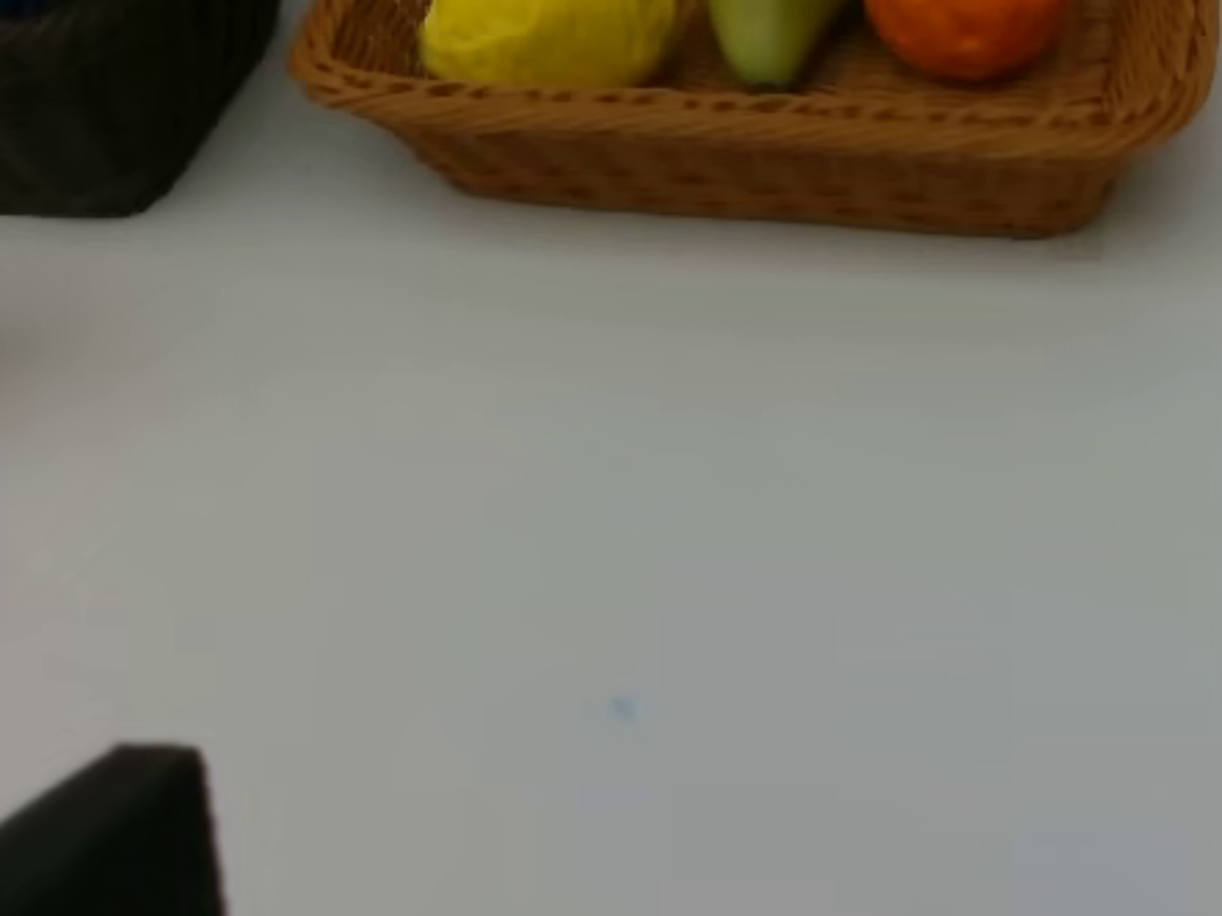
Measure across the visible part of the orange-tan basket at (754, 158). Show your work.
Physical size ≈ 30.0 cm
Edge pixels: (314, 2), (1218, 25)
Apparent size = √((1218 - 314)² + (25 - 2)²) = 904 px
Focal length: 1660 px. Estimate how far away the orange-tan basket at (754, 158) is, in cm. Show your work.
Depth = focal length × physical size / apparent size = 1660 × 30.0 / 904 = 55.1 cm
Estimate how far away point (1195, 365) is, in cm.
51.9
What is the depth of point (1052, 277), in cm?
55.1
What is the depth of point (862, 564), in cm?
47.5
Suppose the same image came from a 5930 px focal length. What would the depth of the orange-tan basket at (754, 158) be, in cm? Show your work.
Depth = focal length × physical size / apparent size = 5930 × 30.0 / 904 = 196.8 cm
